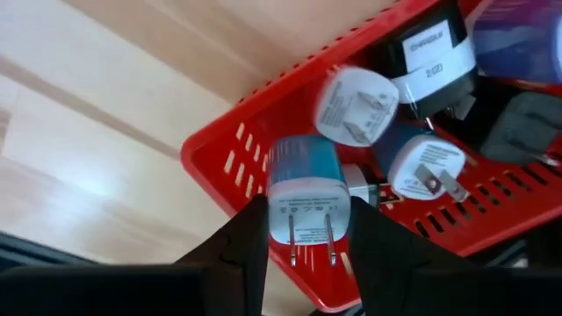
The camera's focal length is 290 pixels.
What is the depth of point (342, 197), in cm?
9.6
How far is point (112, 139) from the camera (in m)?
0.145
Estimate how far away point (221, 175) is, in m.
0.108
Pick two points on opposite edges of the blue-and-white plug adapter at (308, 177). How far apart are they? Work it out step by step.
True span ≈ 4.2 cm
Opposite edges: (307, 135), (310, 244)
Span in pixels = √((310 − 307)² + (244 − 135)²) = 109 px
